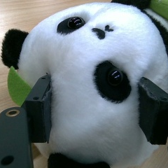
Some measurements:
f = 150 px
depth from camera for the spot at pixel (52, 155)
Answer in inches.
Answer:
3.5 in
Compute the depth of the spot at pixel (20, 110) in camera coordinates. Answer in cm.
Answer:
6.9 cm
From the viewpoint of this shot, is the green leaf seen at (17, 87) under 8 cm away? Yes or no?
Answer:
No
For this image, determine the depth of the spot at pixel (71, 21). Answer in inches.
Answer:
4.3 in
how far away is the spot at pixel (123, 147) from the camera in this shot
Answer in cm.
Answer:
9.0 cm
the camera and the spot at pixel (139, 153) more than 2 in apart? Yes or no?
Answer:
Yes
